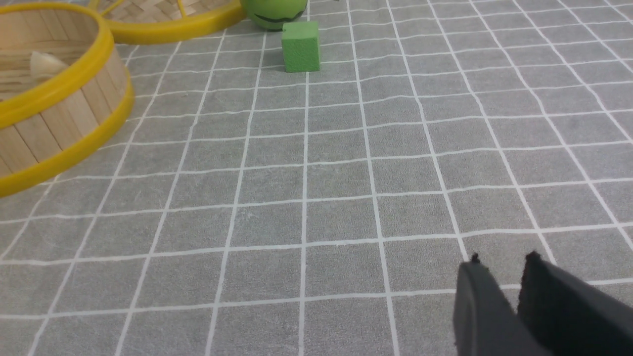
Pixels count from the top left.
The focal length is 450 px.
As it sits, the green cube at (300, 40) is 3.6 cm tall.
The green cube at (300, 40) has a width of 3.5 cm.
